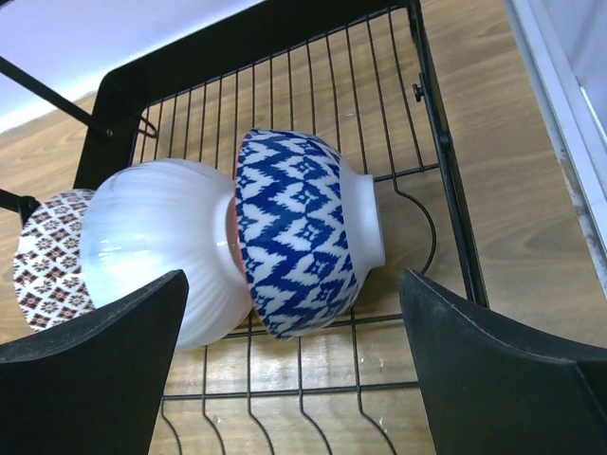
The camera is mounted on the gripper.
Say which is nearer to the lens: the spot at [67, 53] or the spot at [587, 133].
the spot at [587, 133]
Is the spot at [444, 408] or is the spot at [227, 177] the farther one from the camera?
the spot at [227, 177]
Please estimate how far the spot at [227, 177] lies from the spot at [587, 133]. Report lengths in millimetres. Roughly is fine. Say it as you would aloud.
two hundred forty-two millimetres
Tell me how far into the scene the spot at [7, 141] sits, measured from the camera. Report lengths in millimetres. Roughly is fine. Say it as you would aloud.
five hundred thirty-five millimetres
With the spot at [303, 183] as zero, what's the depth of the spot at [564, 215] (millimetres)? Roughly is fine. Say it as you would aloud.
fifty-five millimetres
